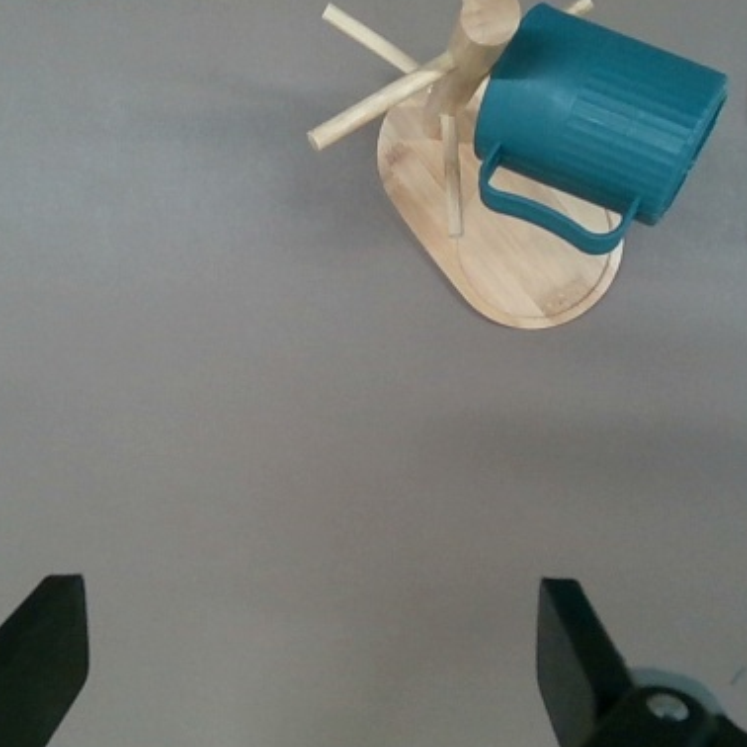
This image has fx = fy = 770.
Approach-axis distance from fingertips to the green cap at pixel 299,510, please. I can't tell, because I don't see any green cap.
Could you tell me how far to the left or right the cup at pixel 601,111 is from the fingers? right: 11.6 centimeters
